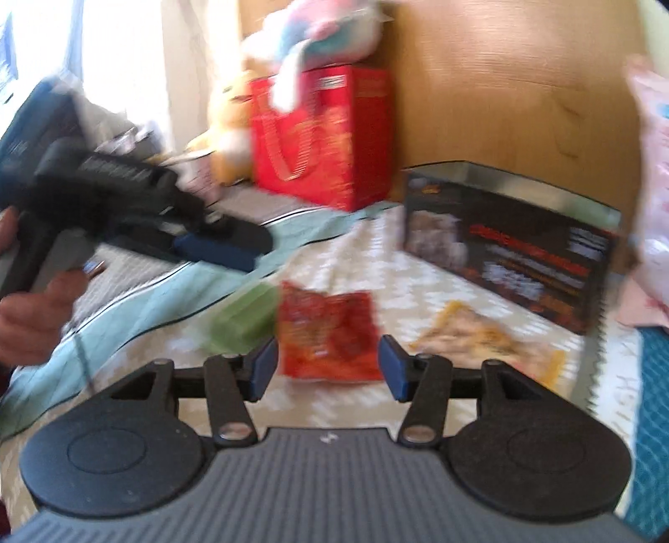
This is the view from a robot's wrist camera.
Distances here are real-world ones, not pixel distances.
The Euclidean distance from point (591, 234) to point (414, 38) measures 342 millimeters.
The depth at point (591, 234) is 153 millimeters.
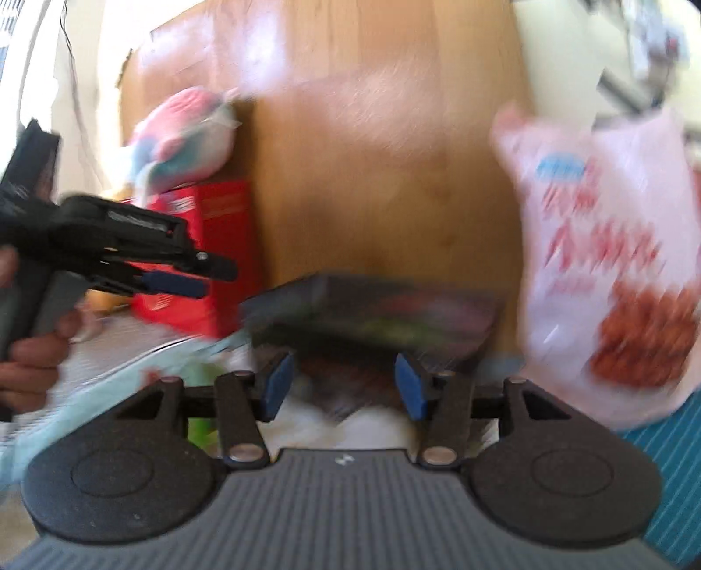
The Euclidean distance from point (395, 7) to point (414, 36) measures 48 millimeters.
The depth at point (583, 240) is 169 millimeters.
